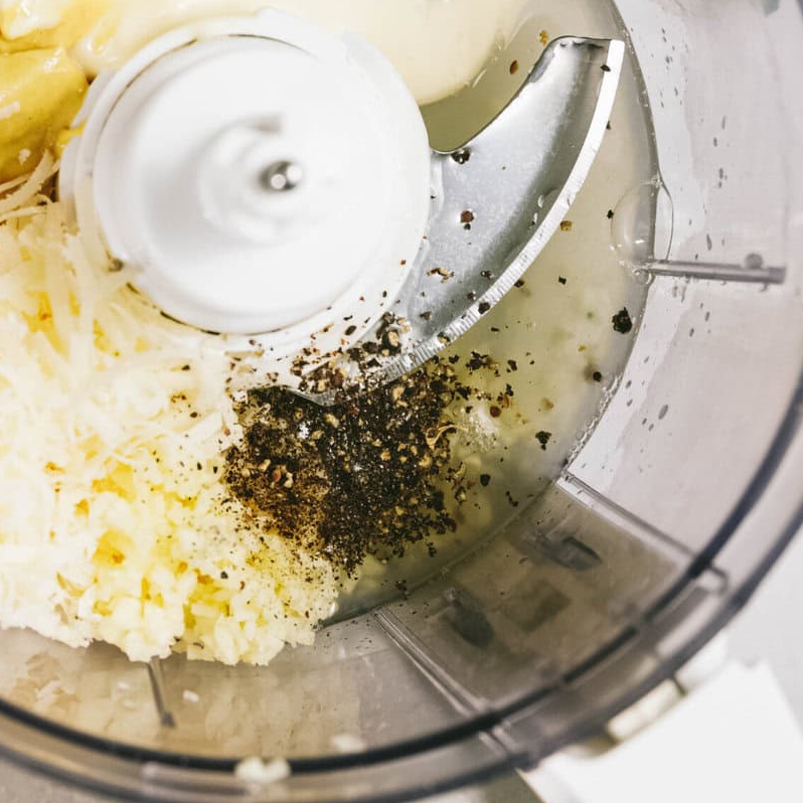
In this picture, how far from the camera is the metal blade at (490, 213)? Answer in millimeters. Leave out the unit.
351
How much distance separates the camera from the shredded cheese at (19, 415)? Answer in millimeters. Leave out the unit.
327
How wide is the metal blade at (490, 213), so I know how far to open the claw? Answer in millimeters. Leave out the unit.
23
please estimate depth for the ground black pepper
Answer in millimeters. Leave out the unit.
345
